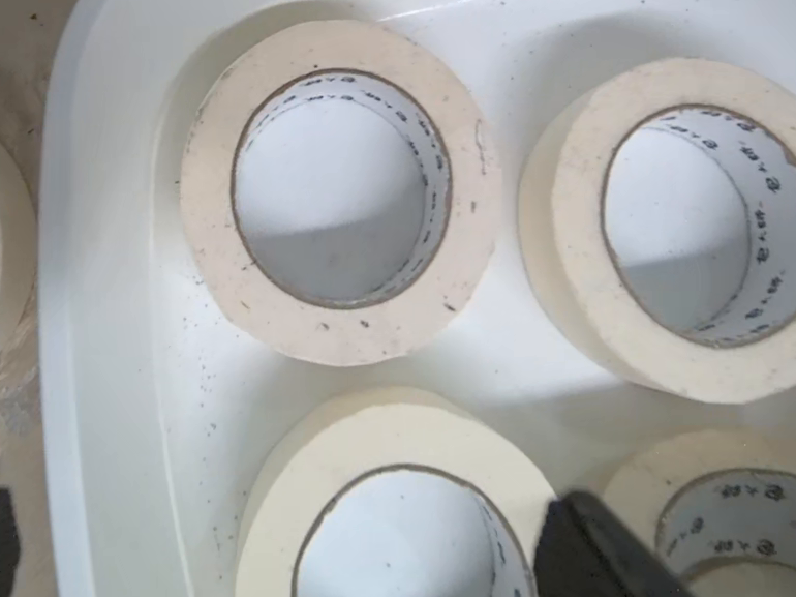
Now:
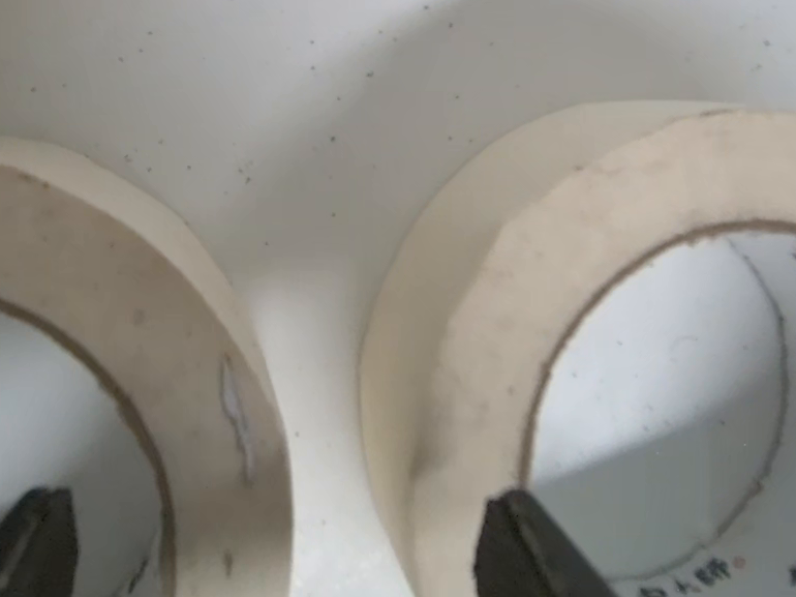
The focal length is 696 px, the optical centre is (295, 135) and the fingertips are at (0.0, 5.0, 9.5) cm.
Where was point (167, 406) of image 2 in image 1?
[454, 136]
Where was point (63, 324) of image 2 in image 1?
[416, 97]
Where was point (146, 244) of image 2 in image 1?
[450, 72]
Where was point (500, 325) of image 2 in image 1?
[594, 129]
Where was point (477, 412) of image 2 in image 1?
[583, 163]
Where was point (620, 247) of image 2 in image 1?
[649, 105]
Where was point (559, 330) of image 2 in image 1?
[621, 136]
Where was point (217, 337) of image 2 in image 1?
[475, 112]
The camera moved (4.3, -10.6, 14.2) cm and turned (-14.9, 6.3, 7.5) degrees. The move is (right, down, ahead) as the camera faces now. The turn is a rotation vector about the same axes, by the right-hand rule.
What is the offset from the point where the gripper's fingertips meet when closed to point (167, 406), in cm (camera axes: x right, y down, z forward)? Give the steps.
In image 1: (454, 136)
Lens distortion: small
Corrected for the turn = (454, 136) rotated by (14.9, -6.3, -7.5) degrees = (366, -64)
Shift in y = -64 - 406 = -470 px
Pixels from centre = -64 - 135 = -199 px
Depth = (focal length * move down - pixels from centre * move ahead) / shift = (696 * (-10.6) - (-199) * 14.2) / (-470) = (-7377.6 - (-2825.8)) / (-470) = -4551.8 / (-470) = 9.7 cm
Right of the camera ~ -1.8 cm
Down from the camera ~ 3.5 cm
From the fingertips = (right, down, depth) - fingertips = (-1.8, 3.5, 9.7) - (0.0, 5.0, 9.5) = (-1.8, -1.5, 0.2) cm
Would the fingertips close on that exact spot? maybe
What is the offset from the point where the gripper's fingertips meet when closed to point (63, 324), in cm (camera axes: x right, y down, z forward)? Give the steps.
In image 1: (416, 97)
Lens distortion: small
Corrected for the turn = (416, 97) rotated by (14.9, -6.3, -7.5) degrees = (324, -101)
Shift in y = -101 - 324 = -425 px
Pixels from centre = -101 - 135 = -236 px
Depth = (focal length * move down - pixels from centre * move ahead) / shift = (696 * (-10.6) - (-236) * 14.2) / (-425) = (-7377.6 - (-3351.2)) / (-425) = -4026.4 / (-425) = 9.5 cm
Right of the camera ~ -3.2 cm
Down from the camera ~ 2.4 cm
From the fingertips = (right, down, depth) - fingertips = (-3.2, 2.4, 9.5) - (0.0, 5.0, 9.5) = (-3.2, -2.6, 0.0) cm
Would the fingertips close on that exact spot? no
